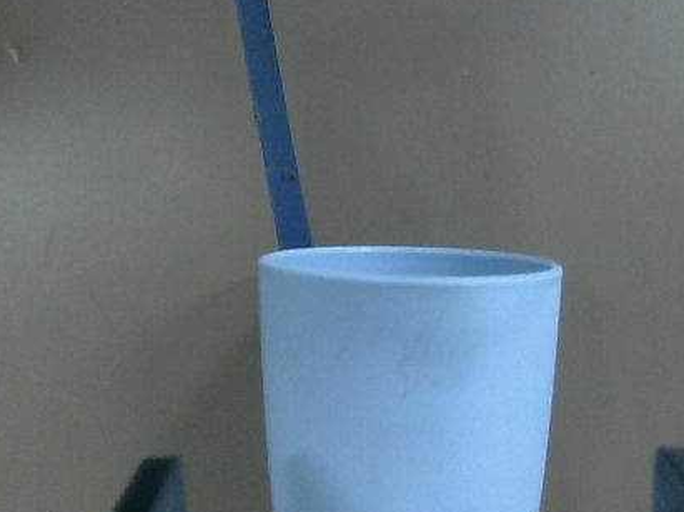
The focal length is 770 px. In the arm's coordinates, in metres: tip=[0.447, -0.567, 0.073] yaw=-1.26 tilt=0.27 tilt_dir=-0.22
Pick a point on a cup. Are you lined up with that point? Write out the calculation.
Cup: at (410, 356)
Where the gripper would land: (404, 460)
Offset right in the picture ~ 0.002 m
Offset up in the picture ~ 0.022 m
Picture right, in the arm's axes = (cos(yaw), sin(yaw)) = (cos(-1.26), sin(-1.26)) = (0.306, -0.952)
Picture up, in the arm's axes = (-sin(yaw), cos(yaw)) = (0.952, 0.306)
Move = offset right * picture right + offset up * picture up = 0.002 * (0.306, -0.952) + 0.022 * (0.952, 0.306) = (0.022, 0.005) m
Target = tip + move = (0.447, -0.567) + (0.022, 0.005) = (0.469, -0.562) m
Length of the move = sqrt(0.022**2 + 0.005**2) = 0.023 m
Lined up (within 0.02 m)? 0.023 >= 0.02, so no
